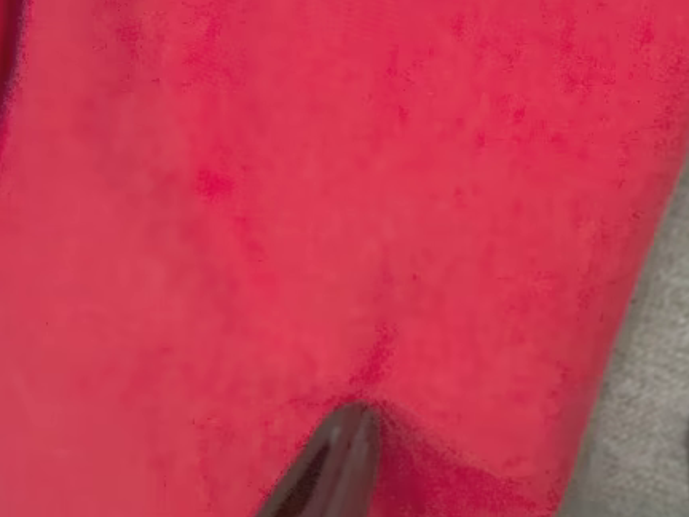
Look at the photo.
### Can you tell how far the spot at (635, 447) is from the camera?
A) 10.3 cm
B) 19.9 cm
A) 10.3 cm

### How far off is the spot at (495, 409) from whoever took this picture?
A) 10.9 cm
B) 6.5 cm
A) 10.9 cm

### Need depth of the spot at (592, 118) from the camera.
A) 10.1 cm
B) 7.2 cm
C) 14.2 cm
A) 10.1 cm

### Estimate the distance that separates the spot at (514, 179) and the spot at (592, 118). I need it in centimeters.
1.3 cm

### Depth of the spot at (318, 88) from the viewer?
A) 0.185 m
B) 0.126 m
B) 0.126 m

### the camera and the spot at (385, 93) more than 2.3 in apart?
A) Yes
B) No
A) Yes

